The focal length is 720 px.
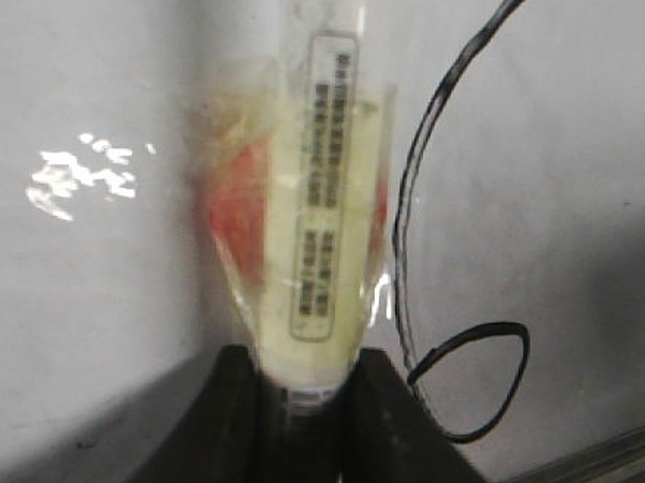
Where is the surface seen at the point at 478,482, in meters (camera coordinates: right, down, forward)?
(0.017, 0.026, 0.081)

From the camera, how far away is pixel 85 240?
0.342ft

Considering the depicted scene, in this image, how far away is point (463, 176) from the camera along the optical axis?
14.7cm

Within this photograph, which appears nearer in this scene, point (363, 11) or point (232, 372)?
point (232, 372)

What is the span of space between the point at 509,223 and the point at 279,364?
0.078 m

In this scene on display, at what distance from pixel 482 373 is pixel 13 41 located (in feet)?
0.392

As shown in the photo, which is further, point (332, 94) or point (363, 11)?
point (363, 11)

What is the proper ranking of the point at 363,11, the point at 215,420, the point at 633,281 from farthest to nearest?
the point at 633,281 → the point at 363,11 → the point at 215,420

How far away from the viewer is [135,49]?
0.335 ft

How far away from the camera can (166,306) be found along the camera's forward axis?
11.4 cm

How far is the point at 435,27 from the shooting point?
5.28 inches

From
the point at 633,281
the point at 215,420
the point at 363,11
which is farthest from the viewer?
the point at 633,281

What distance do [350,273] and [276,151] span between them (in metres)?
0.019

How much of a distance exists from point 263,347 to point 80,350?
2.8 cm

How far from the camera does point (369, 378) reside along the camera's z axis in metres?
0.104

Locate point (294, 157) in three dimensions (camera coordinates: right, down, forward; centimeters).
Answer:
(-0.4, -1.1, 9.4)

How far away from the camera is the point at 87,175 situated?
102 mm

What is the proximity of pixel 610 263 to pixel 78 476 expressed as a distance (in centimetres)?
13.5

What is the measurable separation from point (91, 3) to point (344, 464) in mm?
75

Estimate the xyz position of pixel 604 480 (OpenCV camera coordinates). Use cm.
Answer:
(7.7, 6.5, 20.6)

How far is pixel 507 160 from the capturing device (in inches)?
6.05

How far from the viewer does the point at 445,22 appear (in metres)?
0.135
